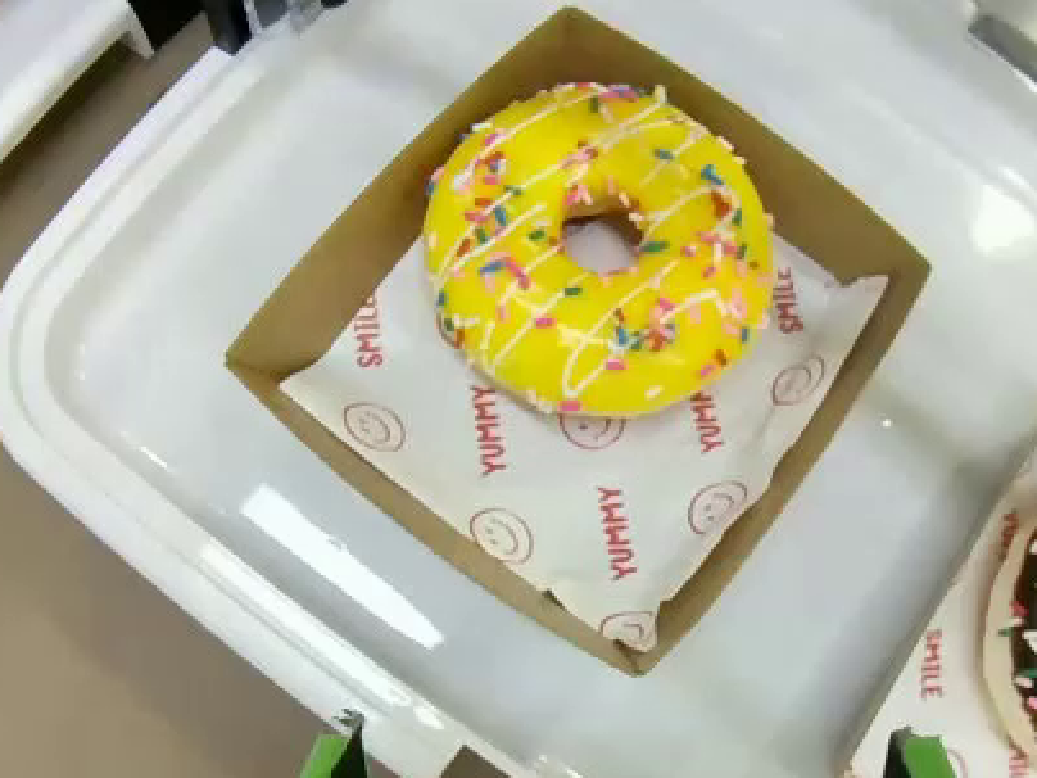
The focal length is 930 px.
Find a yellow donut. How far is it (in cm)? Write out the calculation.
Location: (632, 342)
Endpoints: (427, 249), (771, 249)
Span in pixels = 771 - 427 = 344 px
Actual span ≈ 9.0 cm
Depth = focal length · actual span / span in pixels = 930 · 9.0 / 344 = 24.3 cm
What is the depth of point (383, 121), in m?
0.257
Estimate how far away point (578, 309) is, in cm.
22.4
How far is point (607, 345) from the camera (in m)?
0.225
